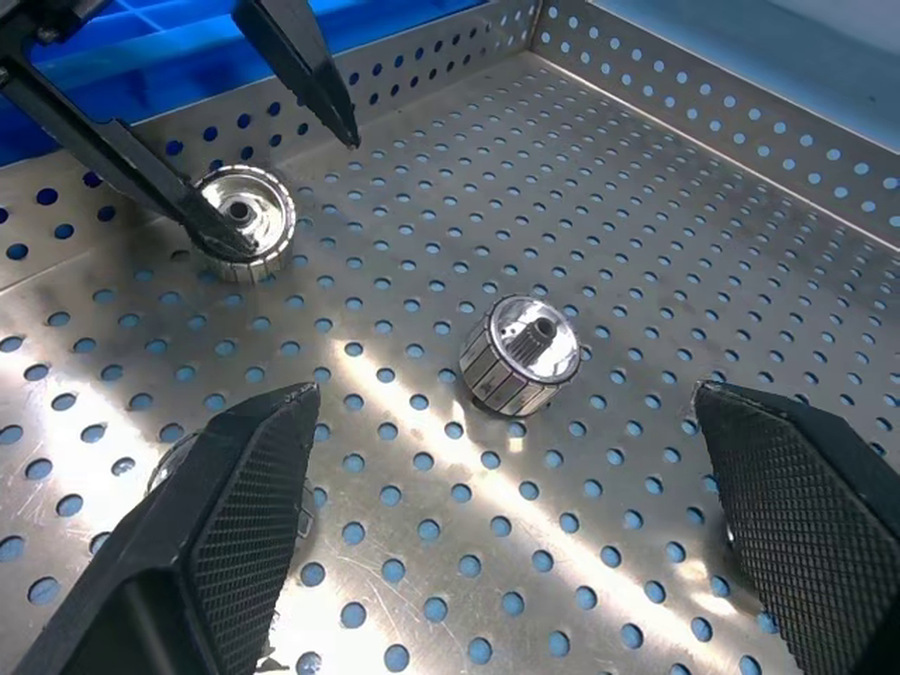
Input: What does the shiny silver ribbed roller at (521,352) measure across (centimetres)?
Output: 4.9
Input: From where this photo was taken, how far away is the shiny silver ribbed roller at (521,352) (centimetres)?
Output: 21.4
